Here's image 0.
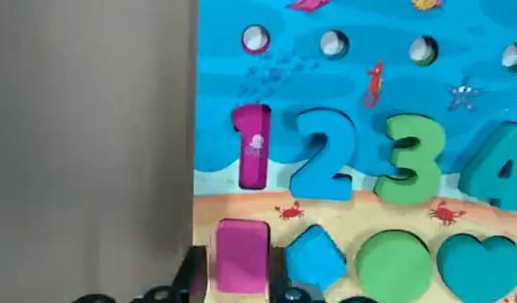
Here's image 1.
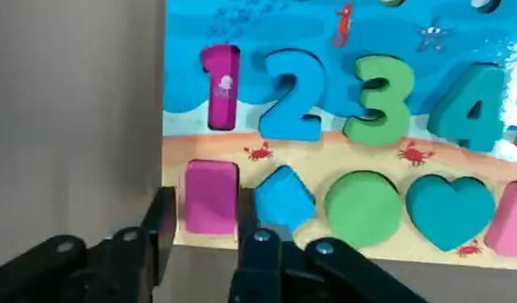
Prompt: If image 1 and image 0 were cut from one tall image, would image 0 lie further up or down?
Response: up

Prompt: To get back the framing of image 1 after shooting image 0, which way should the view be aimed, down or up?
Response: down

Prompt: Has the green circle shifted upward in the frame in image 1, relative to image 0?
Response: yes

